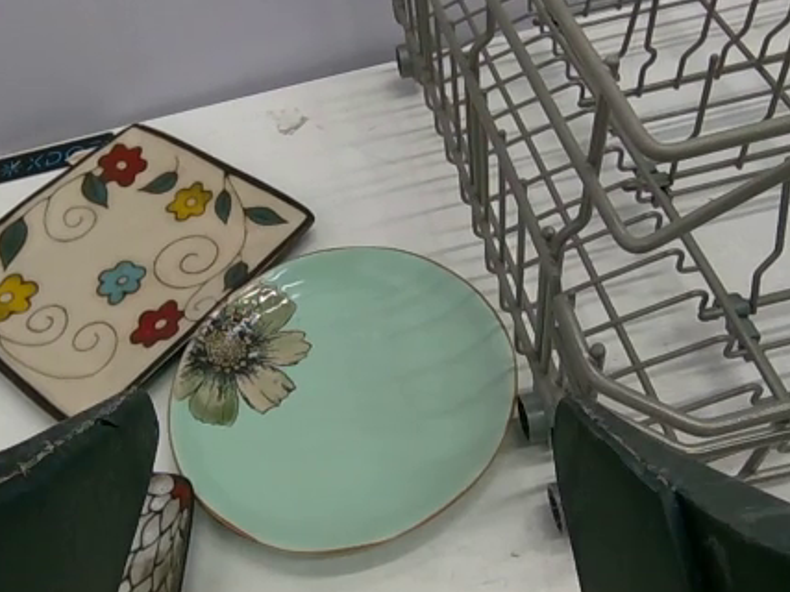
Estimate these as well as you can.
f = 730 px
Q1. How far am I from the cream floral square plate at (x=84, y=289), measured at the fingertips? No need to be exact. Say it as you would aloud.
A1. Forty-one centimetres.

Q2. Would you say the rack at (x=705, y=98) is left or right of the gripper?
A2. Right.

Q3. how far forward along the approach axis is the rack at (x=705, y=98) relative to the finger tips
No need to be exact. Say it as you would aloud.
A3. Thirty-one centimetres.

